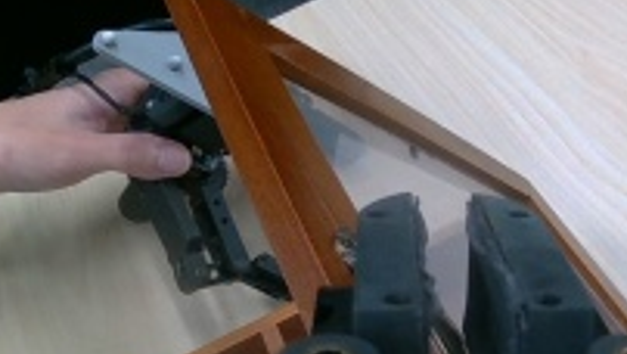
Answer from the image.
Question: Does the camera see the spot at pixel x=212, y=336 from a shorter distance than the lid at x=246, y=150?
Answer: No

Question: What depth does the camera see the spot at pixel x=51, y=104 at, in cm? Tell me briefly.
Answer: Along the camera's viewing axis, the spot at pixel x=51, y=104 is 35 cm out.

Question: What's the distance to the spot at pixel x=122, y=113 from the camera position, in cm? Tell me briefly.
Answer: Seen from the camera, the spot at pixel x=122, y=113 lies at a depth of 34 cm.

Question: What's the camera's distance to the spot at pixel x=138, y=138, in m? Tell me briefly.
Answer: From where the picture was taken, the spot at pixel x=138, y=138 is about 0.33 m away.

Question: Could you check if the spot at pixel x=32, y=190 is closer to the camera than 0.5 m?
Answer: Yes

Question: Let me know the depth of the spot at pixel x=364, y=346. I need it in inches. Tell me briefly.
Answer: The depth of the spot at pixel x=364, y=346 is 3 in.

